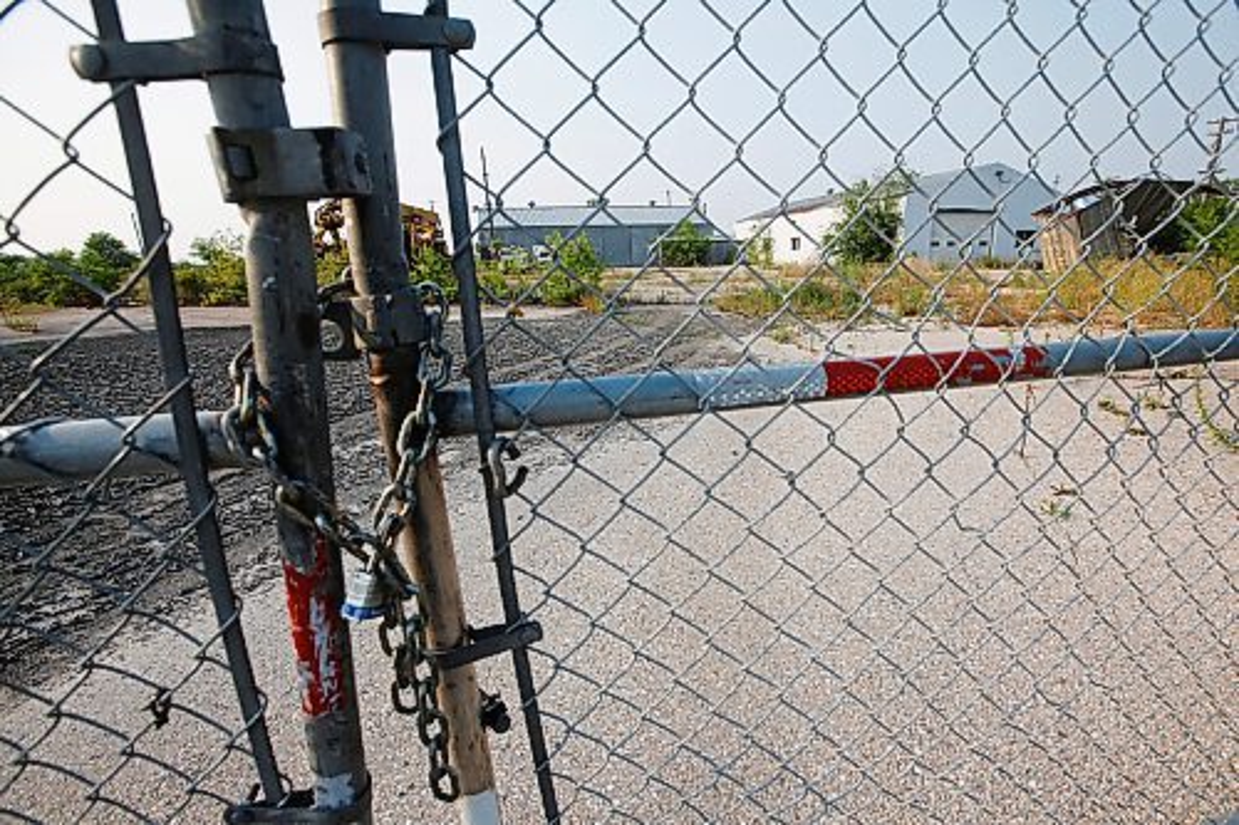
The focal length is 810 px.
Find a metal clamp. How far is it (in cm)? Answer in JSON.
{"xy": [177, 58], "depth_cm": 64.3}
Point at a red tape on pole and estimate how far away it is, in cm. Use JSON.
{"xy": [932, 370], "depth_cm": 96.6}
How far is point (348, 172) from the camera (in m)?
0.667
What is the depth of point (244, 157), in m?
0.645
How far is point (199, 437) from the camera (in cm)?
72.8
